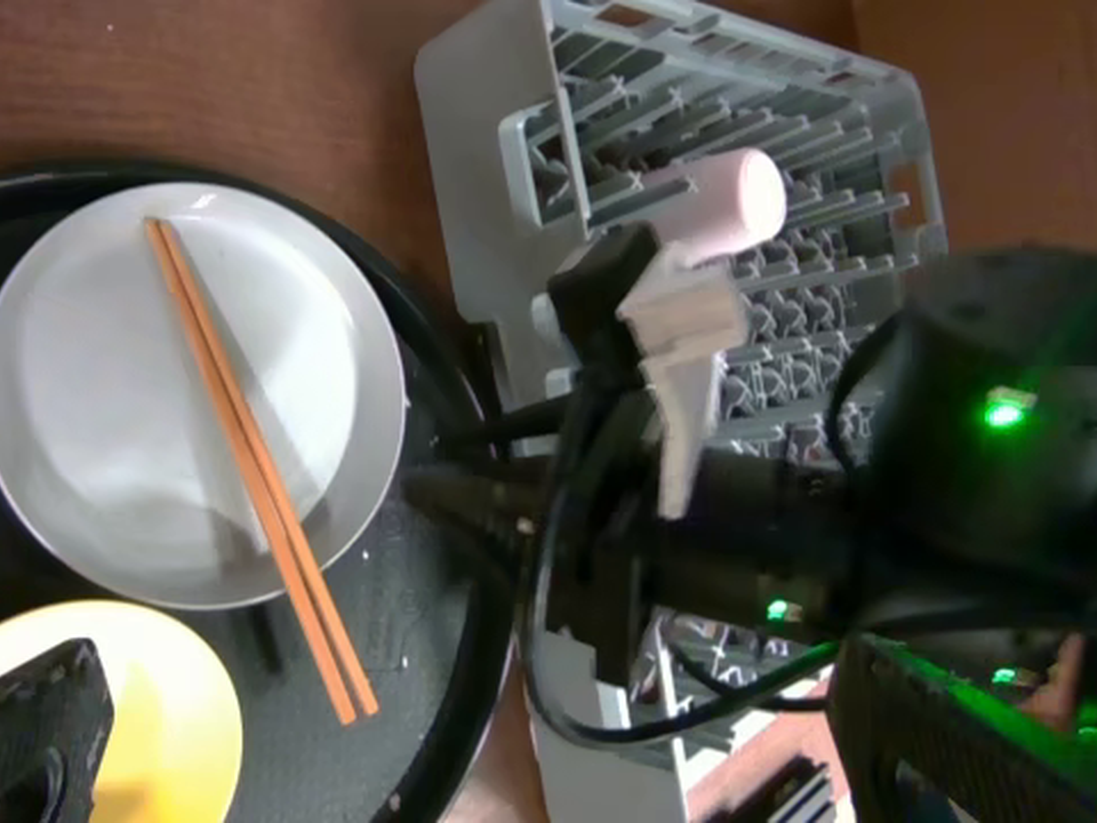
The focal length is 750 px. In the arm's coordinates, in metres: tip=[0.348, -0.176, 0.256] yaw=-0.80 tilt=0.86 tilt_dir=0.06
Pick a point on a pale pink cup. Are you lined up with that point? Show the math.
Pale pink cup: at (734, 204)
Going straight down, the gripper lands at: (89, 573)
Gap right in the image: about 0.320 m
Gap up in the image: about 0.215 m
Image right, in the arm's axes = (cos(yaw), sin(yaw)) = (cos(-0.80), sin(-0.80)) = (0.697, -0.717)
Image up, in the arm's axes = (-sin(yaw), cos(yaw)) = (0.717, 0.697)
Move = gap right * image right + gap up * image up = 0.320 * (0.697, -0.717) + 0.215 * (0.717, 0.697) = (0.377, -0.080) m
New position = tip + move = (0.348, -0.176) + (0.377, -0.080) = (0.725, -0.256) m
Distance to move = sqrt(0.377^2 + (-0.080)^2) = 0.385 m
Lined up (within 0.02 m)? 0.385 >= 0.02, so no
